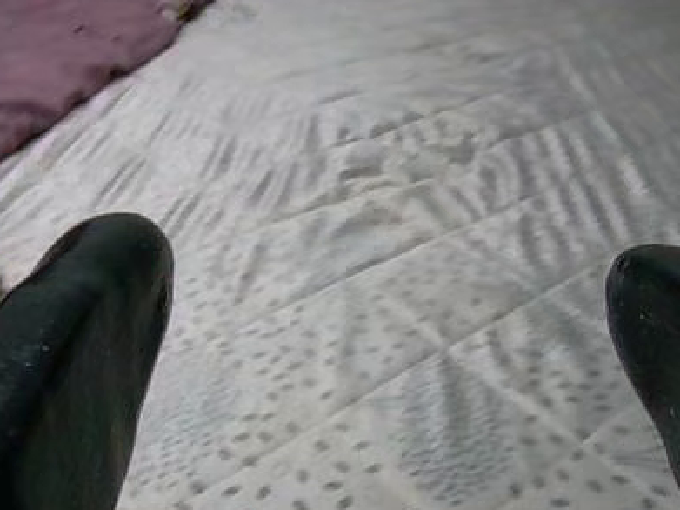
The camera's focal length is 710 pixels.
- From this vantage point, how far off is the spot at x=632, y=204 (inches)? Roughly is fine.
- Approx. 24 inches.
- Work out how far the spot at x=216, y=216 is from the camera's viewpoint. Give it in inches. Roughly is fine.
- Approx. 23 inches.
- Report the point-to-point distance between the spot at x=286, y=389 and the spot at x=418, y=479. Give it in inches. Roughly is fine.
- Approx. 4 inches.
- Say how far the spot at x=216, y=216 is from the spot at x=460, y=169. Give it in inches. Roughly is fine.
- Approx. 9 inches.
